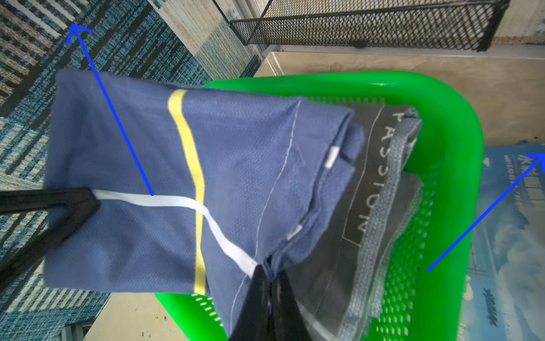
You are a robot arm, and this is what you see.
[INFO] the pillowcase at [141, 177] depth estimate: 5.6 inches
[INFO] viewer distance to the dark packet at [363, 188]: 5.8 inches
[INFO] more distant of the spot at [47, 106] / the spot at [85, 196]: the spot at [47, 106]
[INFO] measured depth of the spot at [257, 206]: 4.3 inches
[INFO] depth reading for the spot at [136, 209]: 5.6 inches
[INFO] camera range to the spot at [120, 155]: 5.4 inches
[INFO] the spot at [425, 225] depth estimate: 5.4 inches
